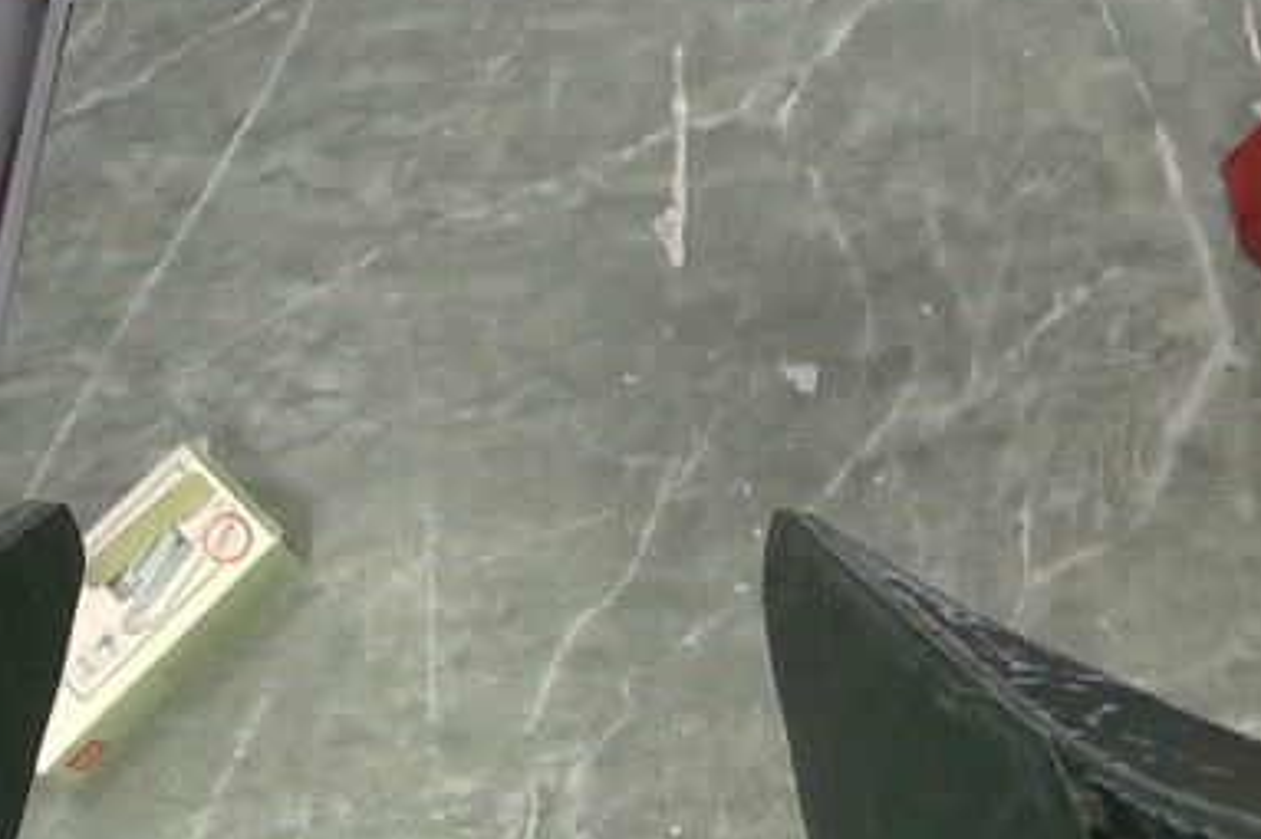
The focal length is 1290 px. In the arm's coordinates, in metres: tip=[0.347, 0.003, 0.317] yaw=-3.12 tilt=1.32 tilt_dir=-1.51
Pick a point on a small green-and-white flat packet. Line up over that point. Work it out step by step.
Small green-and-white flat packet: at (169, 587)
Spot straight below the gripper: (609, 834)
Offset right in the image ~ -0.145 m
Offset up in the image ~ 0.077 m
Image right, in the arm's axes = (cos(yaw), sin(yaw)) = (cos(-3.12), sin(-3.12)) = (-1.000, -0.022)
Image up, in the arm's axes = (-sin(yaw), cos(yaw)) = (0.022, -1.000)
Move = offset right * image right + offset up * image up = -0.145 * (-1.000, -0.022) + 0.077 * (0.022, -1.000) = (0.147, -0.074) m
Goal = tip + move = (0.347, 0.003) + (0.147, -0.074) = (0.494, -0.071) m
Distance to move = sqrt(0.147**2 + (-0.074)**2) = 0.165 m
Already lined up (within 0.02 m)? 0.165 >= 0.02, so no
